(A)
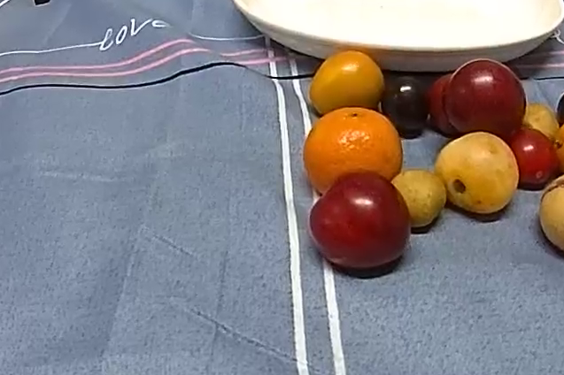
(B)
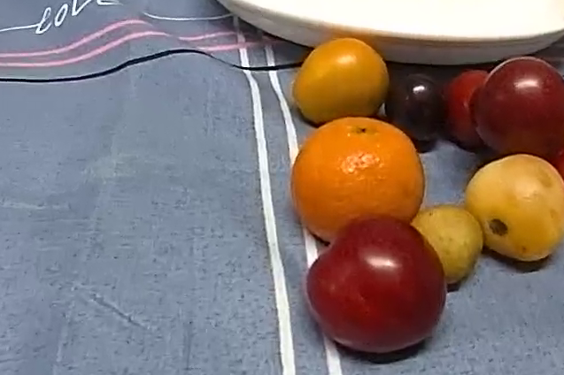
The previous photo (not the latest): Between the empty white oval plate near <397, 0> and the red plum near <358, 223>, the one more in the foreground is the red plum.
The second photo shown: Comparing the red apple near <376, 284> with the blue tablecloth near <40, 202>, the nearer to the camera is the red apple.
